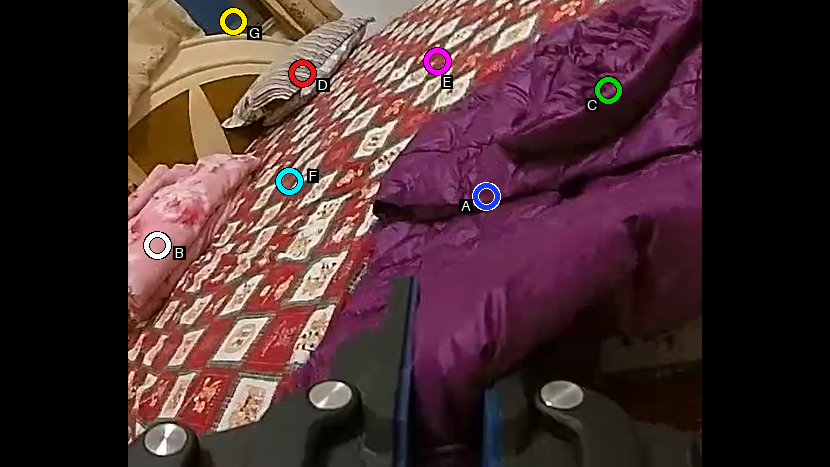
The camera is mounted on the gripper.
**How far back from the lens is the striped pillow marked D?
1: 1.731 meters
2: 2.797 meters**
1

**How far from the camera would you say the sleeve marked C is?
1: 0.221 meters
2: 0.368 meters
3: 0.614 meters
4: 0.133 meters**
2

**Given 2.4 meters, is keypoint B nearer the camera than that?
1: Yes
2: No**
1

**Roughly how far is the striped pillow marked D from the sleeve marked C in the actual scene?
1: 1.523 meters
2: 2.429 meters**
1

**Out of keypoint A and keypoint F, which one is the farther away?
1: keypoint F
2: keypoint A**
1

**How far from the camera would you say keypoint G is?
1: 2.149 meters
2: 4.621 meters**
1

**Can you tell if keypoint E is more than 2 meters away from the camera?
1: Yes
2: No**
2

